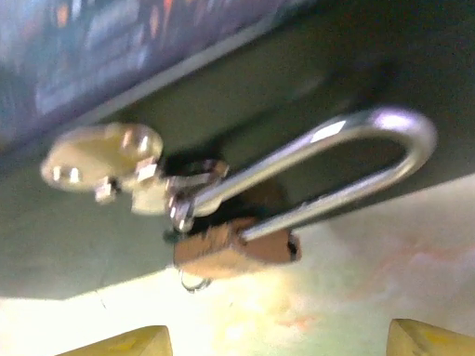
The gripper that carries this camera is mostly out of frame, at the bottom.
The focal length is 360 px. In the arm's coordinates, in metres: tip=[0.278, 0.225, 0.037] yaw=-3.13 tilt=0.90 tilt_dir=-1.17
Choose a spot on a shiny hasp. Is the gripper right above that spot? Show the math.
Shiny hasp: pixel (102, 156)
Going straight down, the gripper lands at: (312, 339)
Error right in the image ≈ -0.005 m
Error up in the image ≈ 0.028 m
Image right, in the arm's axes = (cos(yaw), sin(yaw)) = (cos(-3.13), sin(-3.13)) = (-1.000, -0.012)
Image up, in the arm's axes = (-sin(yaw), cos(yaw)) = (0.012, -1.000)
Move = error right × image right + error up × image up = -0.005 × (-1.000, -0.012) + 0.028 × (0.012, -1.000) = (0.005, -0.028) m
Goal = tip + move = (0.278, 0.225) + (0.005, -0.028) = (0.283, 0.197) m
Length of the move = √(0.005² + (-0.028)²) = 0.028 m
Lined up (within 0.02 m)? 0.028 ≥ 0.02, so no
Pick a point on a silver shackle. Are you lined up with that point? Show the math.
Silver shackle: pixel (353, 156)
Going straight down, the gripper lands at: (312, 339)
Error right in the image ≈ 0.028 m
Error up in the image ≈ 0.037 m
Image right, in the arm's axes = (cos(yaw), sin(yaw)) = (cos(-3.13), sin(-3.13)) = (-1.000, -0.012)
Image up, in the arm's axes = (-sin(yaw), cos(yaw)) = (0.012, -1.000)
Move = error right × image right + error up × image up = 0.028 × (-1.000, -0.012) + 0.037 × (0.012, -1.000) = (-0.028, -0.037) m
Goal = tip + move = (0.278, 0.225) + (-0.028, -0.037) = (0.250, 0.188) m
Length of the move = √((-0.028)² + (-0.037)²) = 0.046 m
Lined up (within 0.02 m)? 0.046 ≥ 0.02, so no
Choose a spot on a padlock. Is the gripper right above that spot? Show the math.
Padlock: pixel (237, 246)
Going straight down, the gripper lands at: (312, 339)
Error right in the image ≈ -0.006 m
Error up in the image ≈ 0.023 m
Image right, in the arm's axes = (cos(yaw), sin(yaw)) = (cos(-3.13), sin(-3.13)) = (-1.000, -0.012)
Image up, in the arm's axes = (-sin(yaw), cos(yaw)) = (0.012, -1.000)
Move = error right × image right + error up × image up = -0.006 × (-1.000, -0.012) + 0.023 × (0.012, -1.000) = (0.006, -0.023) m
Goal = tip + move = (0.278, 0.225) + (0.006, -0.023) = (0.284, 0.202) m
Length of the move = √(0.006² + (-0.023)²) = 0.024 m
Lined up (within 0.02 m)? 0.024 ≥ 0.02, so no
